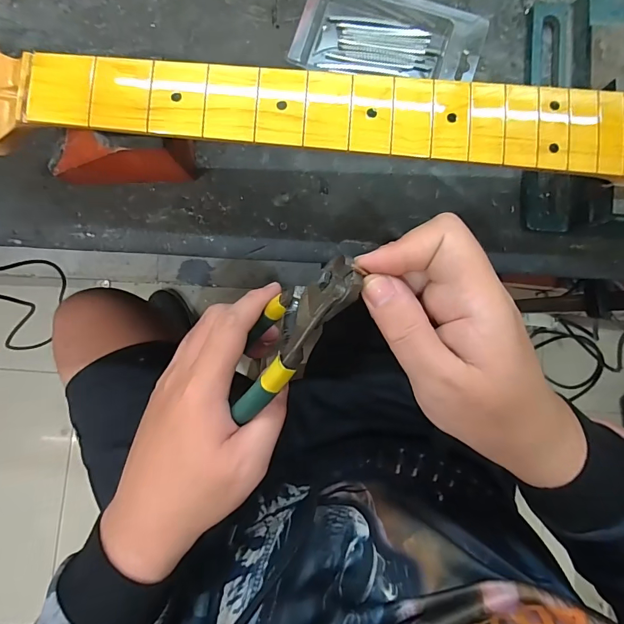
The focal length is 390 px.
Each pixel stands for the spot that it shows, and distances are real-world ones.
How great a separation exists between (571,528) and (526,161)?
0.23 meters

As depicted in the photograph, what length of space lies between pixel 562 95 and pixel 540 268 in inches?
4.74

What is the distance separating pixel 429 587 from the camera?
27.3cm

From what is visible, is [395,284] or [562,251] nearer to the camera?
[395,284]

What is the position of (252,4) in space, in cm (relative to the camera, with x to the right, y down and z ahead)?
(-4.8, -25.0, 30.0)

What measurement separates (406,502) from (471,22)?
37.3 cm

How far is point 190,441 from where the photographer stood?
0.781ft

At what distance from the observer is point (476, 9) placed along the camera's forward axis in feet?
0.99

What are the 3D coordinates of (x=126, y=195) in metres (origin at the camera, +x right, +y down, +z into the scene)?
(-0.143, -0.091, 0.298)

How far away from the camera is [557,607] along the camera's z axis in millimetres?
241

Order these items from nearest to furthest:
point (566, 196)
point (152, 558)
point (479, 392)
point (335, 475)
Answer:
1. point (479, 392)
2. point (152, 558)
3. point (566, 196)
4. point (335, 475)

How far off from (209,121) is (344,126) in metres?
0.08

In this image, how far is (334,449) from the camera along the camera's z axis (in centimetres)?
39.0

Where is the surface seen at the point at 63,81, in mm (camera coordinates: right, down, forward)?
(-146, -136, 222)

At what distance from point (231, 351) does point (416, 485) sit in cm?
19.8

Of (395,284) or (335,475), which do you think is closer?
(395,284)

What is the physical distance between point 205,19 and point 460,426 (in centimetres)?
35.0

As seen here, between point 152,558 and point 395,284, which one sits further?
point 152,558

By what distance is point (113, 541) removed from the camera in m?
0.26

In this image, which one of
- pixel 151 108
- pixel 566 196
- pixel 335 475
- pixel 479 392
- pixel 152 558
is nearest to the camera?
pixel 479 392

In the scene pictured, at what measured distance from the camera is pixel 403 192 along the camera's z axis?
0.976 ft

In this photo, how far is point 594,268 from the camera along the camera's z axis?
299 mm

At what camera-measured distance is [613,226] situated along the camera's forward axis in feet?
0.95
